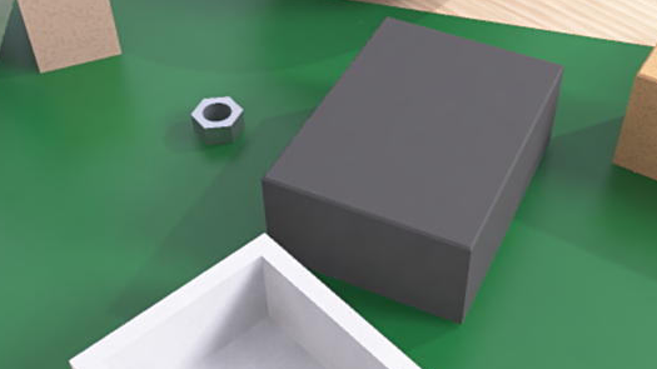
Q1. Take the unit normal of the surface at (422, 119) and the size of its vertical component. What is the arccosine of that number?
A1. 0 degrees

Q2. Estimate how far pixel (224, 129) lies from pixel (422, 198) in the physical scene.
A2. 3.7 inches

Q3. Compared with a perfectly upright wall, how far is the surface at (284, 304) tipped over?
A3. 0 degrees

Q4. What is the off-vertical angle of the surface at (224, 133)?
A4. 1 degree

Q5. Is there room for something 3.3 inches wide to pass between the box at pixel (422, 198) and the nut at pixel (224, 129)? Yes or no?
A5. No

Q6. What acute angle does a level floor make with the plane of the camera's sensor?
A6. 45 degrees

